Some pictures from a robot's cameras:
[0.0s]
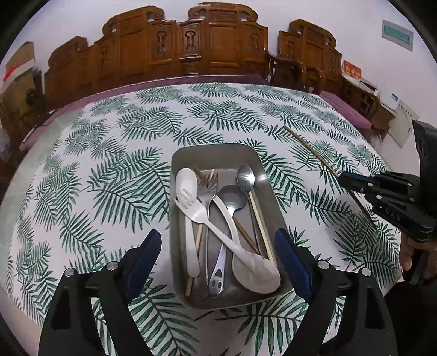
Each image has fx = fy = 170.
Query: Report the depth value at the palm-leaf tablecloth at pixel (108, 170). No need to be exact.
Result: I'd say 28 centimetres.
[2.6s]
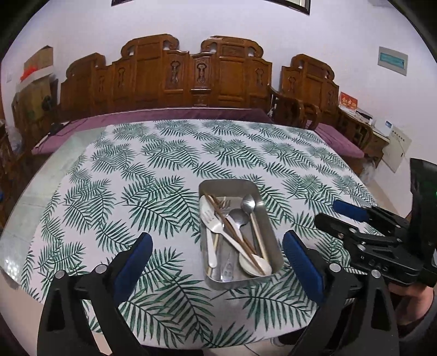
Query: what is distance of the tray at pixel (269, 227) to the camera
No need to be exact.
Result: Roughly 29 centimetres.
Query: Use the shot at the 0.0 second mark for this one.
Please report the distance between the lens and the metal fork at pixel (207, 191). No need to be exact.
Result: Roughly 23 centimetres from the viewpoint.
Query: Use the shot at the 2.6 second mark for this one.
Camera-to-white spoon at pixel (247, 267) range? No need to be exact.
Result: Around 25 centimetres.
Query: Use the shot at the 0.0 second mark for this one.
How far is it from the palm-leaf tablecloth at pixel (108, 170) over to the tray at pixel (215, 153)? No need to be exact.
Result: About 21 centimetres, straight-line.
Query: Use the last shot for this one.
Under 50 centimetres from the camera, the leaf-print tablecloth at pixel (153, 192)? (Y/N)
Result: Y.
